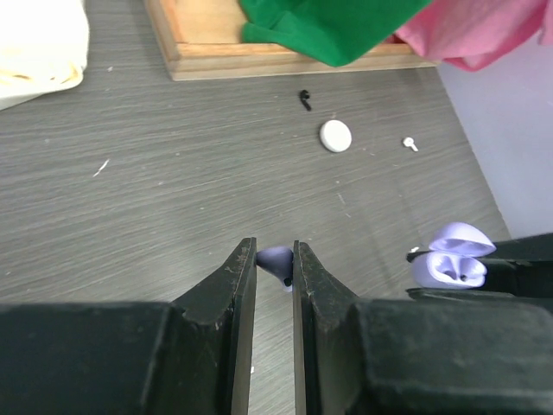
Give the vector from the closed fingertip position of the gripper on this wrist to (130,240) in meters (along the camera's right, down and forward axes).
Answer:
(-0.148, 0.016, 0.197)

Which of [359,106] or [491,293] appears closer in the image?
[491,293]

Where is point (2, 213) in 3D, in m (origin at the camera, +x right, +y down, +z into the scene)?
(-0.249, 0.004, 0.304)

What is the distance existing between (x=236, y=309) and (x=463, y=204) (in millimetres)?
653

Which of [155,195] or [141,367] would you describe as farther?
[155,195]

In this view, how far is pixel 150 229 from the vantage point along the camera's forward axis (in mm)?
359

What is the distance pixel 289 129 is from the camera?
18.93 inches

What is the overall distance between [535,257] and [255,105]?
0.36 metres

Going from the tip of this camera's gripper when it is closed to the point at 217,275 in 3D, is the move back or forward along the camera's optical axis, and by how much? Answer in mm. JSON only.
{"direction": "back", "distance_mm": 49}

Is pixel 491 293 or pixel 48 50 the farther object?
pixel 48 50

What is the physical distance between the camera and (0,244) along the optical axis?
29.7cm

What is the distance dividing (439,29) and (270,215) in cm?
42.2

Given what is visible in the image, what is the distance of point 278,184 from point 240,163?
0.06m

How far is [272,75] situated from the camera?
1.615ft

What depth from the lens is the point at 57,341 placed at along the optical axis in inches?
1.26

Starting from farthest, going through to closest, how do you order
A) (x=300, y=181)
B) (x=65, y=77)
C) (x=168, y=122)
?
(x=300, y=181), (x=168, y=122), (x=65, y=77)

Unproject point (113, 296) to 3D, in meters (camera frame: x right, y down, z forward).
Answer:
(-0.158, 0.085, 0.326)

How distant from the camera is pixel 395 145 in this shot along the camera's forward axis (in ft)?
1.90

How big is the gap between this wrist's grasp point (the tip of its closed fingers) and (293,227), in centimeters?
29.2

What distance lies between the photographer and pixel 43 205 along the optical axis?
32.0 cm

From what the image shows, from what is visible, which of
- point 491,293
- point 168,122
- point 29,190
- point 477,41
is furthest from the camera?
point 477,41

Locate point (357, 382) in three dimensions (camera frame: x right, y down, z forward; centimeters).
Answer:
(0.9, 1.9, 3.7)

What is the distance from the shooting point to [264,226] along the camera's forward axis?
1.385ft

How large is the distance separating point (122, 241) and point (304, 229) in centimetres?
22.0

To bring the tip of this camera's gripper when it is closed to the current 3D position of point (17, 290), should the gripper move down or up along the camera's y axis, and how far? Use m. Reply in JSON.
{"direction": "down", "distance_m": 0.055}

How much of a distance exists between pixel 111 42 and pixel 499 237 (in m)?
0.72

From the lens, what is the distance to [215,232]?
0.39 m
